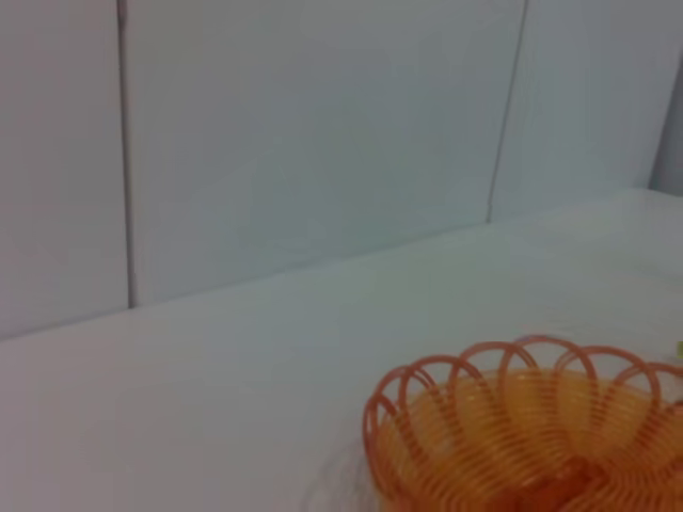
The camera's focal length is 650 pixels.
Query: Find the depth of the point at (45, 130). (Unit: cm) Use a full sentence.
Result: The range from the camera to the point at (45, 130) is 35.7 cm.
Query: is the point at (347, 64) more distant from the lens than the point at (528, 465)
(yes/no)
Result: Yes.
Query: which is nearer, the point at (555, 477) or the point at (519, 323)
Use a full sentence.
Result: Between the point at (555, 477) and the point at (519, 323), the lens is nearest to the point at (555, 477).
Query: From this vantage point, how far off is the point at (302, 35)? (Unit: cm) Use a full sentence.
Result: From where the picture was taken, the point at (302, 35) is about 44.3 cm away.
Query: How far are the point at (519, 323) and the point at (342, 32) from each other? (Unit: cm) Use a full sentence.
Result: Taking depth into account, the point at (519, 323) and the point at (342, 32) are 24.2 cm apart.
Query: How far off is the point at (342, 32) from whoever took this picture? (Unit: cm) Use a full sentence.
Result: Along the camera's viewing axis, the point at (342, 32) is 46.4 cm out.
